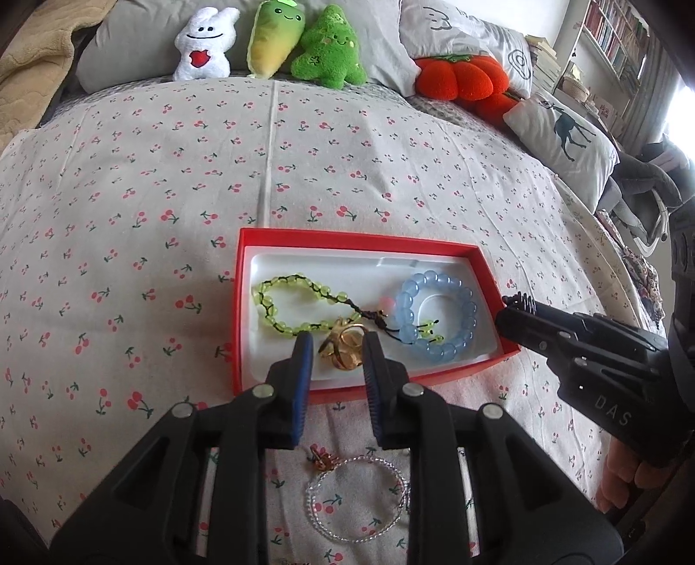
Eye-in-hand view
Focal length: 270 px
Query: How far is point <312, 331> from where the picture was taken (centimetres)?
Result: Roughly 14.2 centimeters.
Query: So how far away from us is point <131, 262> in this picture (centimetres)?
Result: Somewhere near 16.4 centimeters.
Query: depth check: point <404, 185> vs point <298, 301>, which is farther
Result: Point <404, 185> is the more distant one.
